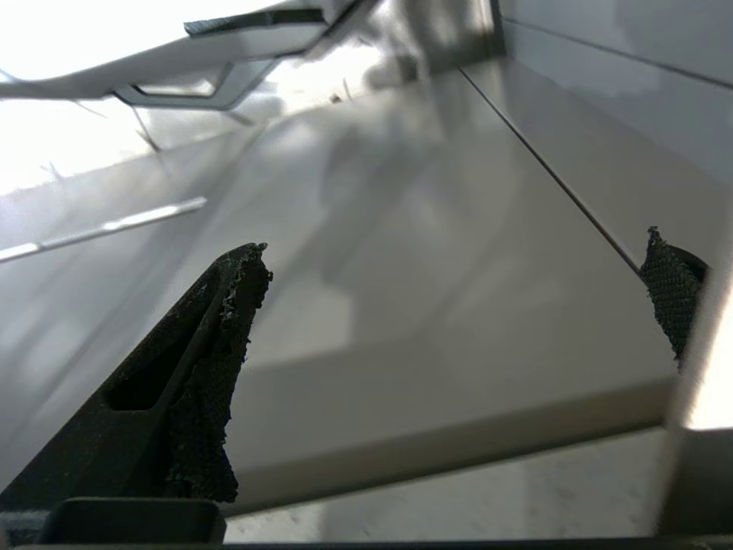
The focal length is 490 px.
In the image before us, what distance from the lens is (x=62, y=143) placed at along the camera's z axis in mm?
823

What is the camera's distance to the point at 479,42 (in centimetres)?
71.6

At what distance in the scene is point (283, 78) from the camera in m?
0.75

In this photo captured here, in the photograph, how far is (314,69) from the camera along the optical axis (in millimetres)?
742

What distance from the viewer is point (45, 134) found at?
0.82 meters

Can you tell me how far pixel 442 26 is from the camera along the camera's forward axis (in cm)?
70.9

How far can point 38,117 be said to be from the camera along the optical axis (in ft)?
2.64

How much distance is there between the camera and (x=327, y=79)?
2.452ft
